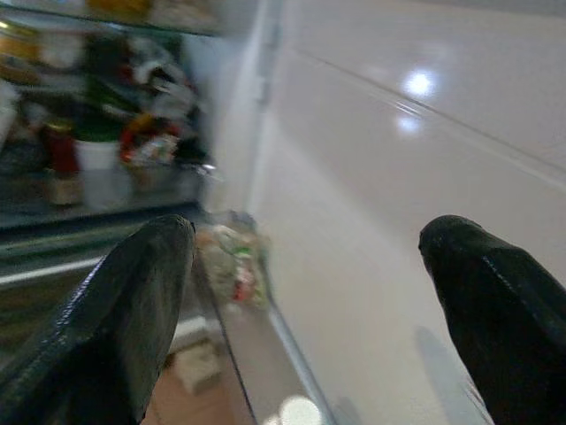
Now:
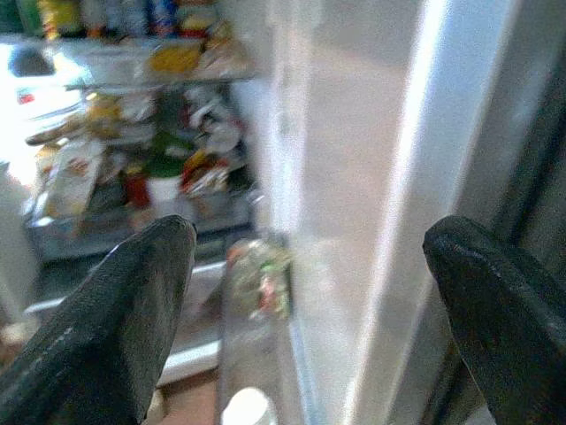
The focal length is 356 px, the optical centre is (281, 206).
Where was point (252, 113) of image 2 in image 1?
[211, 78]
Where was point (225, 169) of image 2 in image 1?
[175, 139]
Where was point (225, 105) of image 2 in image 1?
[178, 64]
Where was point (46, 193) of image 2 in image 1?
out of view
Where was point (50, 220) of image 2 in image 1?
out of view
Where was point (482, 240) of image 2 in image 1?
on the gripper
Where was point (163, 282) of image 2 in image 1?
on the gripper
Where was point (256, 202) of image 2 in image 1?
[212, 180]
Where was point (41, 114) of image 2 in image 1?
out of view
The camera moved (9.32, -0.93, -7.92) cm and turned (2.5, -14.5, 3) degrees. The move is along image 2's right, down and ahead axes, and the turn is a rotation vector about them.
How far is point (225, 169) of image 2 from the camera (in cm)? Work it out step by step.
In image 1: (175, 139)
Lens distortion: small
With the camera's turn undone = (175, 139) rotated by (-2.5, 14.5, -3) degrees = (266, 161)
Parallax in x = 266 - 225 = 41 px
Pixels from centre = 266 - 281 = -15 px
Depth = (focal length * move right - pixels from centre * move ahead) / parallax = (356 * 9.32 - (-15) * (-7.92)) / 41 = (3317.92 - 118.8) / 41 = 3199.12 / 41 = 78.0 cm
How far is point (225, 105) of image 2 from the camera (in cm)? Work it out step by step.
In image 1: (178, 64)
Lens distortion: small
With the camera's turn undone = (178, 64) rotated by (-2.5, 14.5, -3) degrees = (265, 90)
Parallax in x = 265 - 225 = 40 px
Pixels from centre = 265 - 281 = -16 px
Depth = (focal length * move right - pixels from centre * move ahead) / parallax = (356 * 9.32 - (-16) * (-7.92)) / 40 = (3317.92 - 126.72) / 40 = 3191.2 / 40 = 79.8 cm
